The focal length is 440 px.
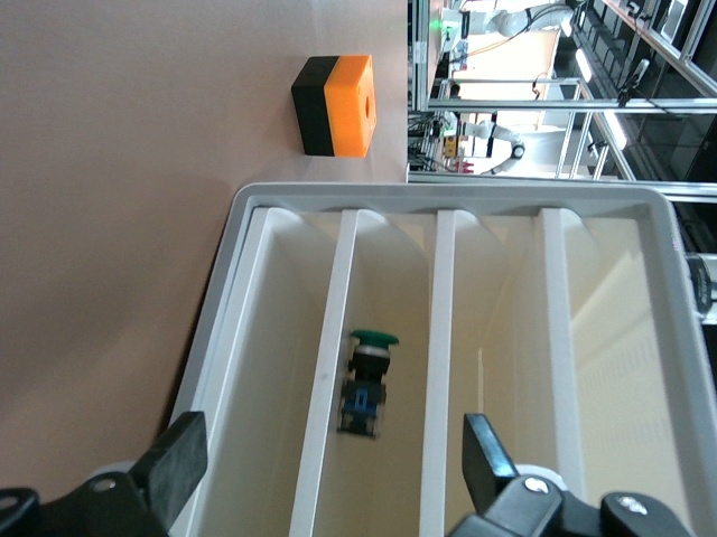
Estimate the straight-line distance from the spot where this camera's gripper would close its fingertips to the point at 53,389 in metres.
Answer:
0.121

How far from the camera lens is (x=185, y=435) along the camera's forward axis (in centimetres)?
13.3

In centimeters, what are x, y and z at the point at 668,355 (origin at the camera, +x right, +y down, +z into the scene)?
(17.9, 4.8, 25.1)

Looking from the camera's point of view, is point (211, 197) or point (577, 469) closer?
point (577, 469)

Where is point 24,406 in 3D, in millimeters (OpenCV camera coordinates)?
(-133, 52, 169)

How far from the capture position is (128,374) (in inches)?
8.86

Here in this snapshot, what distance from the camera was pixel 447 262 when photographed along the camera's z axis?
0.277m

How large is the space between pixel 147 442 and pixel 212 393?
0.043m

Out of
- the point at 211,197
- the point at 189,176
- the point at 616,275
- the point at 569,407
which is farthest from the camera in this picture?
the point at 616,275

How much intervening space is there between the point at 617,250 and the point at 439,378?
0.169 meters

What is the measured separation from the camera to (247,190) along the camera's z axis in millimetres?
319

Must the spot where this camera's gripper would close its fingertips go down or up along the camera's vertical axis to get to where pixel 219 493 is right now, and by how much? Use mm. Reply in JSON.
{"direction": "down", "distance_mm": 76}

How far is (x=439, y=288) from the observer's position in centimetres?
27.0

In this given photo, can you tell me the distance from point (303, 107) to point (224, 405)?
0.286 metres

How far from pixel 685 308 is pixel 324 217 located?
23.8 cm

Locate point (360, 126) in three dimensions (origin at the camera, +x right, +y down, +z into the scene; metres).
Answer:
(-0.002, -0.145, 0.429)

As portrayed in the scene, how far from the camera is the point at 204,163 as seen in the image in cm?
27.9

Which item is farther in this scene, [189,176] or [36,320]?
[189,176]

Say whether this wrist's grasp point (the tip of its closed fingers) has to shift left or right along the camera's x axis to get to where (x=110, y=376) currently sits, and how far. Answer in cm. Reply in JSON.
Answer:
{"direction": "left", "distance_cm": 11.4}

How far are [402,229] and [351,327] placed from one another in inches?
3.23

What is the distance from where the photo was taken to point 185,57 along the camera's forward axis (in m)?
0.250

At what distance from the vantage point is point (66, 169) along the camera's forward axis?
0.180 metres

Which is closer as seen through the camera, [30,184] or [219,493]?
[30,184]

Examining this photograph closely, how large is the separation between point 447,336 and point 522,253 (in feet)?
0.380

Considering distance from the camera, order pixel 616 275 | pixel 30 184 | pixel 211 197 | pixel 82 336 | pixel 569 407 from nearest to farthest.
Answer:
pixel 30 184 < pixel 82 336 < pixel 569 407 < pixel 211 197 < pixel 616 275

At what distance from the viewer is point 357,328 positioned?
0.346 meters

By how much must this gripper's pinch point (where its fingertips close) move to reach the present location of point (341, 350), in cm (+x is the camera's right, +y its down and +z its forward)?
(-0.3, -1.2, 11.9)
